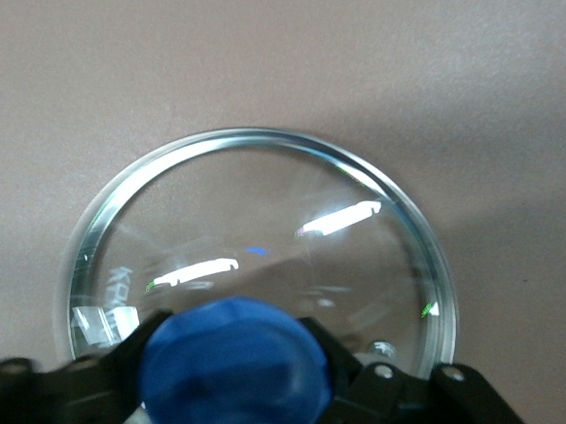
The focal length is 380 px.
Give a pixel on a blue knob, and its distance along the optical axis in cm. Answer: (234, 365), 11.9 cm
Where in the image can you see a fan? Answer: I'd need a view that shows the fan, and this one doesn't.
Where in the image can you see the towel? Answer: I can't spot any towel.
